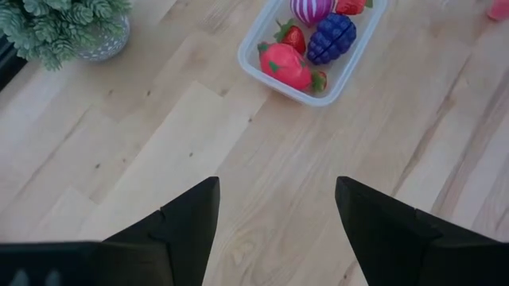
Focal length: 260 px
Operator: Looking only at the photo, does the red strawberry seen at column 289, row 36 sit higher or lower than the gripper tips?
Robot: The red strawberry seen at column 289, row 36 is higher in the photo.
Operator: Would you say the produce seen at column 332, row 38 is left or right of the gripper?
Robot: Easy: right.
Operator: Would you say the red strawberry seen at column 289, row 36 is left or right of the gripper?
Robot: Easy: right.
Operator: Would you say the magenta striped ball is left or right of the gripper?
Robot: Easy: right.
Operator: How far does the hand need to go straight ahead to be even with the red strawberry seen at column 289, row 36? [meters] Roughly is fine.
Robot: 0.24 meters from the fingertips.
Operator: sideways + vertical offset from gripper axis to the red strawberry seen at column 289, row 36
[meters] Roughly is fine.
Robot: The gripper should go 0.03 meters right and 0.07 meters up.
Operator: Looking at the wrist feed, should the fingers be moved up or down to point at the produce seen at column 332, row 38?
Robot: The gripper should go up.
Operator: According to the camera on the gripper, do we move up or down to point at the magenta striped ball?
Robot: Up in the wrist-cam view.
